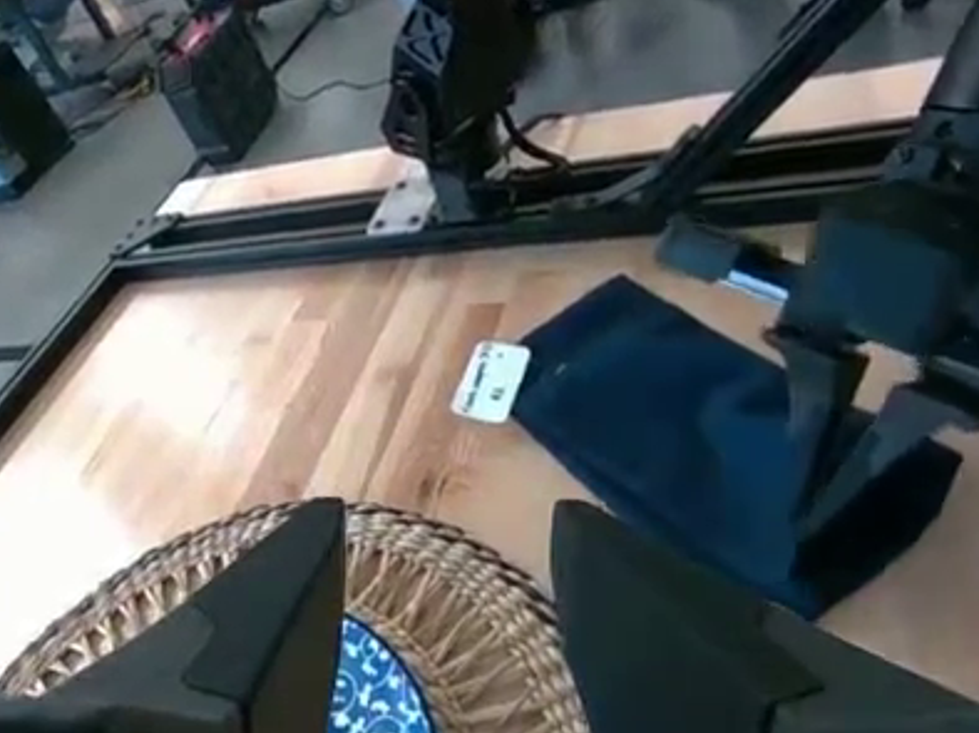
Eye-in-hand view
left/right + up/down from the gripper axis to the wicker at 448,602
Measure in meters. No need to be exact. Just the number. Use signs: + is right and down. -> 0.03, 0.18
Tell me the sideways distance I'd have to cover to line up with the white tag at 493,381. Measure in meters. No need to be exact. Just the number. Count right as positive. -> 0.06
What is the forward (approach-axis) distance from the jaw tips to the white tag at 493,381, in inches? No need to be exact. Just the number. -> 15
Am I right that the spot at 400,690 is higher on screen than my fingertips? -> no
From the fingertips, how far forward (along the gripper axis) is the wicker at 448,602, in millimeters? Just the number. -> 244
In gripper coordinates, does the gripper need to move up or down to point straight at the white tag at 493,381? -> down
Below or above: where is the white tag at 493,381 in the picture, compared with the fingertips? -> above
